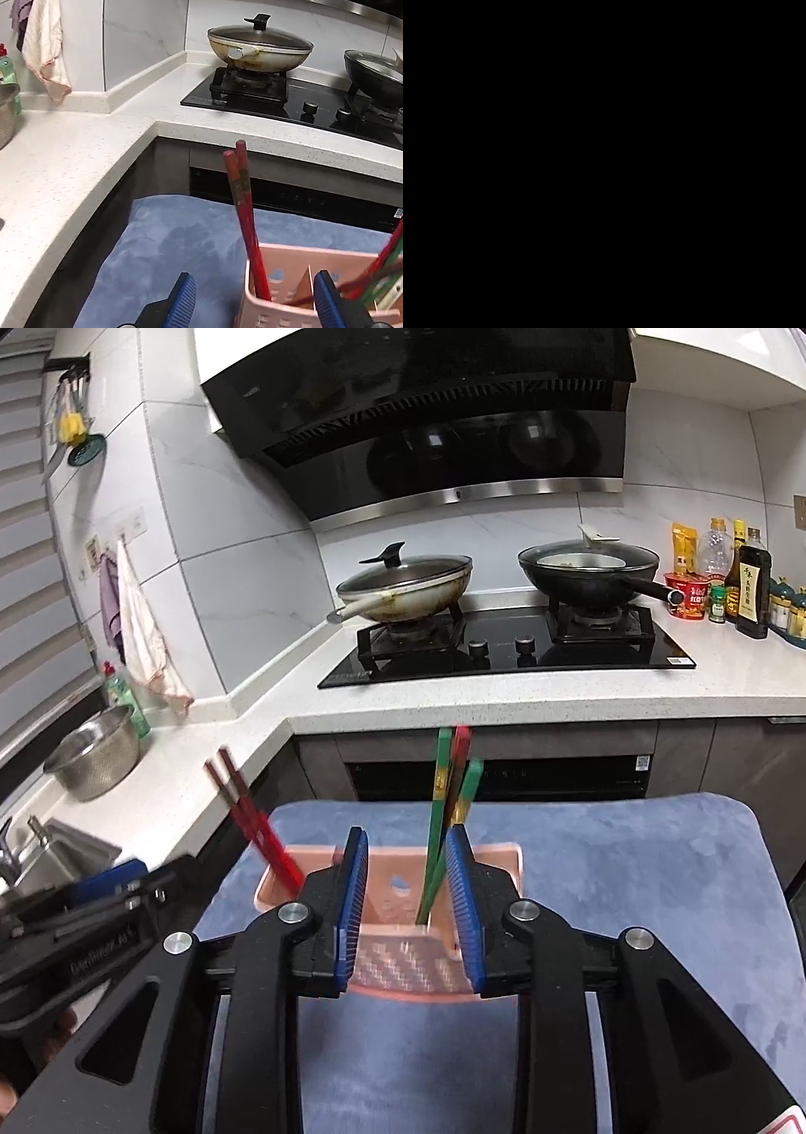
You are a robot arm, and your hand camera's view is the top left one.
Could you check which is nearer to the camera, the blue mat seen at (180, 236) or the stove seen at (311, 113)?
the blue mat
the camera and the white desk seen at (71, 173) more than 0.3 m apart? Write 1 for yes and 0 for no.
1
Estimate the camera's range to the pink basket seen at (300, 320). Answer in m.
0.186 m
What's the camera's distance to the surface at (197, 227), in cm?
43.5 cm
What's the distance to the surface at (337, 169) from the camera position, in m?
0.582 m
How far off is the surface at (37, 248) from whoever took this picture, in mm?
317 mm
